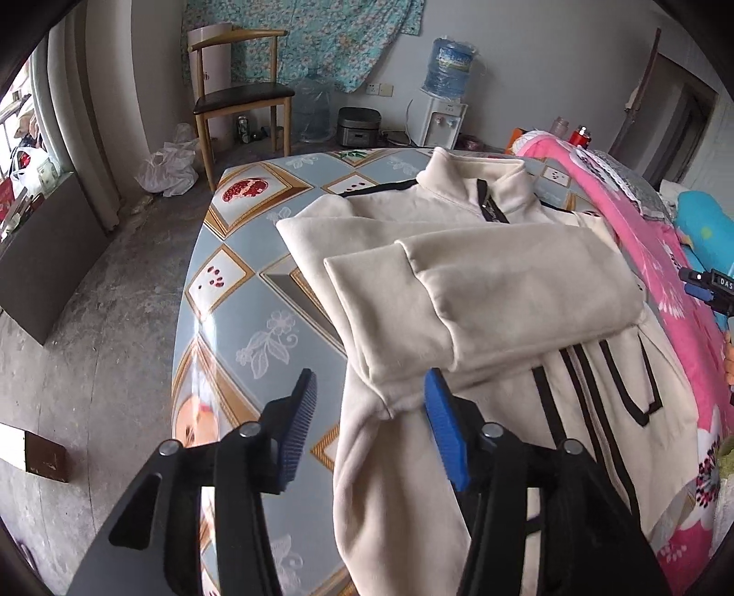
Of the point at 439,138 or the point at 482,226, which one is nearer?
the point at 482,226

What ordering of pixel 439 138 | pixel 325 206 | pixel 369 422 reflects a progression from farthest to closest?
pixel 439 138 > pixel 325 206 > pixel 369 422

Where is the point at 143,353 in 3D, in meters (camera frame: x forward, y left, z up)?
(0.641, 0.667, -0.137)

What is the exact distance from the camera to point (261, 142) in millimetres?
1414

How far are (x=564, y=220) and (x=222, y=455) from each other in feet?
1.762

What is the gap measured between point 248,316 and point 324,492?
151 mm

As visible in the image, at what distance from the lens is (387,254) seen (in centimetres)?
25.0

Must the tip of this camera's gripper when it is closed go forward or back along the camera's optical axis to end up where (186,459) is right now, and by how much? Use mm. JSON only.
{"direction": "back", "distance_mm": 67}

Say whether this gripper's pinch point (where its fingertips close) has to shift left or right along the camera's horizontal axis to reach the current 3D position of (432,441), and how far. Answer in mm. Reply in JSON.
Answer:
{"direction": "right", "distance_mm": 46}

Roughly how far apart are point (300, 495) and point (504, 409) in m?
0.161

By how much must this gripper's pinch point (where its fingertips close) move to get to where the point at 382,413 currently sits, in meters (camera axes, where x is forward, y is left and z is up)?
(0.038, -0.010, -0.032)

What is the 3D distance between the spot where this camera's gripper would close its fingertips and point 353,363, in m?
0.056

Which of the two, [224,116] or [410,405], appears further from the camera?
[224,116]

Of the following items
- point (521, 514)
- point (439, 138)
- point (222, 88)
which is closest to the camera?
point (521, 514)

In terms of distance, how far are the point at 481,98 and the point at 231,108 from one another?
1617 mm

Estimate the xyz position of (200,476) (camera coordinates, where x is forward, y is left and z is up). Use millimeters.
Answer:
(62, 50, -50)

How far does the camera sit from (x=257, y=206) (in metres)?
0.306

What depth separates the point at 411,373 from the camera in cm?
18.5

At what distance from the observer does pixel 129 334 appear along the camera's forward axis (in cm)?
66.1

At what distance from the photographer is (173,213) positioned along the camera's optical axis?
0.982 m

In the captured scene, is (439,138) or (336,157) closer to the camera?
(336,157)

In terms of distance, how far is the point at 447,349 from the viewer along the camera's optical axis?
0.196 metres

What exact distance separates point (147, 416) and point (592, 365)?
923 mm

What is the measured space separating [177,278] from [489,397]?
0.976 meters

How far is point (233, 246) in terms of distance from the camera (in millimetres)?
268

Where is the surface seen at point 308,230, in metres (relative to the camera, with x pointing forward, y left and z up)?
(0.255, 0.055, 0.072)

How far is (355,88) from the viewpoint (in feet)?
4.359
